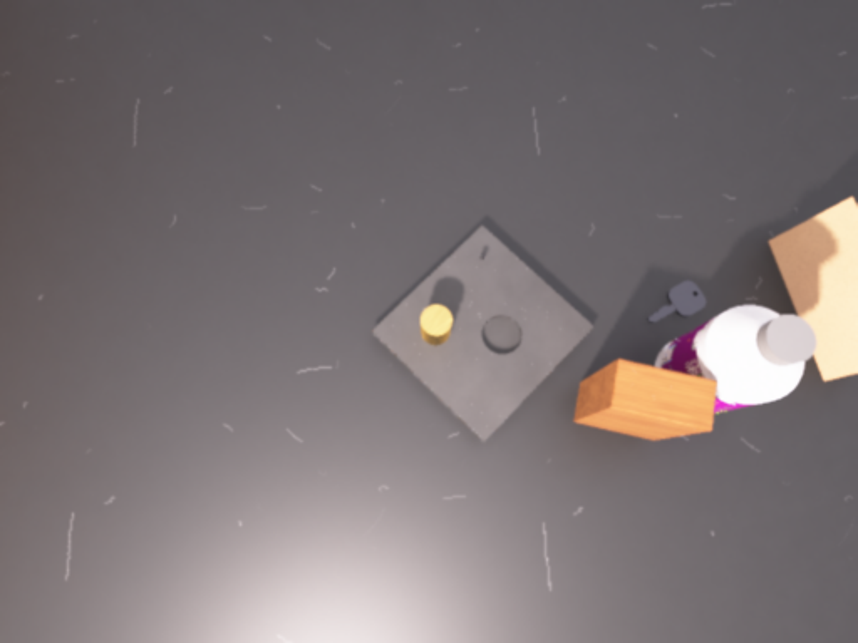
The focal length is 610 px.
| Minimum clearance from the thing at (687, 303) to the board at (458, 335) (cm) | 4.9 |
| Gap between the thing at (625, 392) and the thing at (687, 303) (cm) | 6.3 |
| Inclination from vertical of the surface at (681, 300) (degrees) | 89 |
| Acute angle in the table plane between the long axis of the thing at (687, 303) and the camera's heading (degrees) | 60 |
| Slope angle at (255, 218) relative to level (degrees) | 0 |
